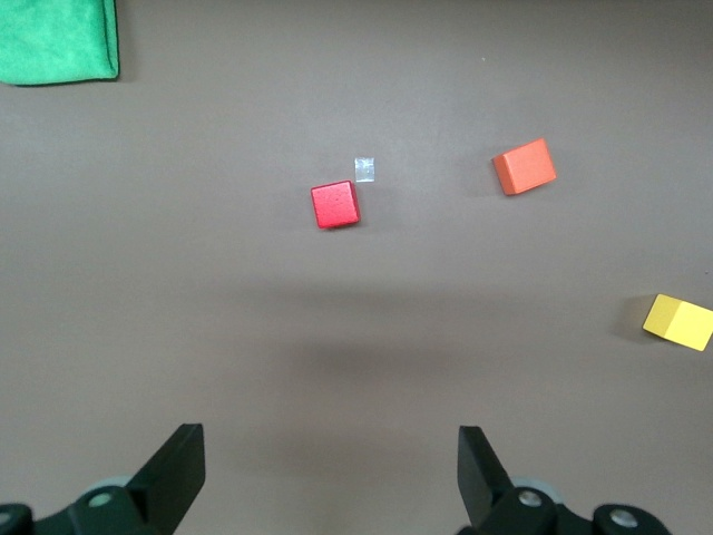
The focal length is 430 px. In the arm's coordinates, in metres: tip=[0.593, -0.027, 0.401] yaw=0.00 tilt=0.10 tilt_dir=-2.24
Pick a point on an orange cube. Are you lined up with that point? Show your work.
Orange cube: at (526, 167)
Where the gripper would land: (372, 266)
Error right in the picture ≈ 0.178 m
Error up in the picture ≈ 0.121 m
Picture right, in the arm's axes = (cos(yaw), sin(yaw)) = (cos(0.00), sin(0.00)) = (1.000, 0.000)
Picture up, in the arm's axes = (-sin(yaw), cos(yaw)) = (0.000, 1.000)
Move = error right × picture right + error up × picture up = 0.178 × (1.000, 0.000) + 0.121 × (0.000, 1.000) = (0.178, 0.121) m
Target = tip + move = (0.593, -0.027) + (0.178, 0.121) = (0.771, 0.094) m
Length of the move = √(0.178² + 0.121²) = 0.215 m
Lined up (within 0.02 m)? 0.215 ≥ 0.02, so no
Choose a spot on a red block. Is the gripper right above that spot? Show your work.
Red block: at (335, 203)
Where the gripper would land: (372, 266)
Error right in the picture ≈ -0.042 m
Error up in the picture ≈ 0.083 m
Picture right, in the arm's axes = (cos(yaw), sin(yaw)) = (cos(0.00), sin(0.00)) = (1.000, 0.000)
Picture up, in the arm's axes = (-sin(yaw), cos(yaw)) = (0.000, 1.000)
Move = error right × picture right + error up × picture up = -0.042 × (1.000, 0.000) + 0.083 × (0.000, 1.000) = (-0.042, 0.083) m
Target = tip + move = (0.593, -0.027) + (-0.042, 0.083) = (0.551, 0.056) m
Length of the move = √((-0.042)² + 0.083²) = 0.093 m
Lined up (within 0.02 m)? 0.093 ≥ 0.02, so no
